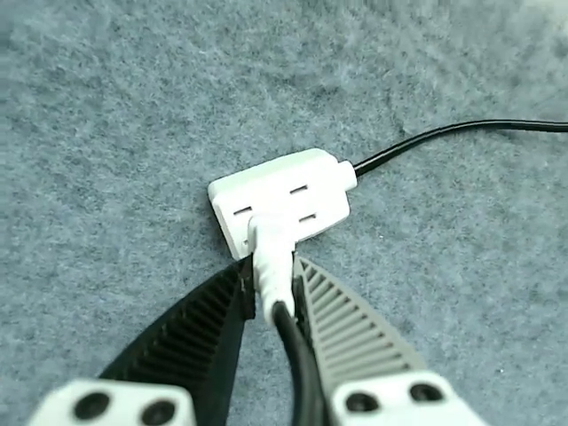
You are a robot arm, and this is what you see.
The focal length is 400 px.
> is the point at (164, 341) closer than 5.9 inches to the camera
Yes.
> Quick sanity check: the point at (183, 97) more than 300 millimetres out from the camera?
No.
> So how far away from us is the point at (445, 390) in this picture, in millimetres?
That's 75 millimetres.
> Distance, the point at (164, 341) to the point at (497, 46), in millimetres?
Roughly 174 millimetres in a straight line.
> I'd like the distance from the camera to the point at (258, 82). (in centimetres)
Looks like 15.0 centimetres.
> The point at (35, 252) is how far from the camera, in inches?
Close to 5.9 inches.
